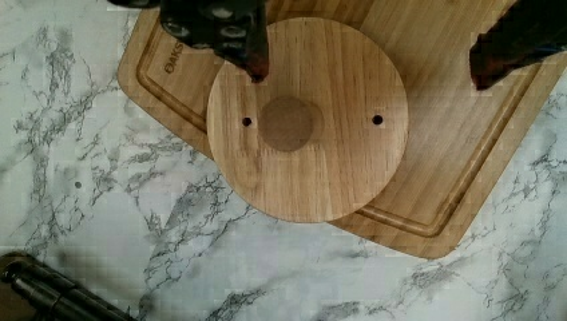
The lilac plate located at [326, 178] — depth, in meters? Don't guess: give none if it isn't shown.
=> none
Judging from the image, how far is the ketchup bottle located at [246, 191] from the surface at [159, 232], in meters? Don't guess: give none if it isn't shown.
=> none
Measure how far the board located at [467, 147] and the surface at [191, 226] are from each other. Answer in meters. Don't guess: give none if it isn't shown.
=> 0.23 m.
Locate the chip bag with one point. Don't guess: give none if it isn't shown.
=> none
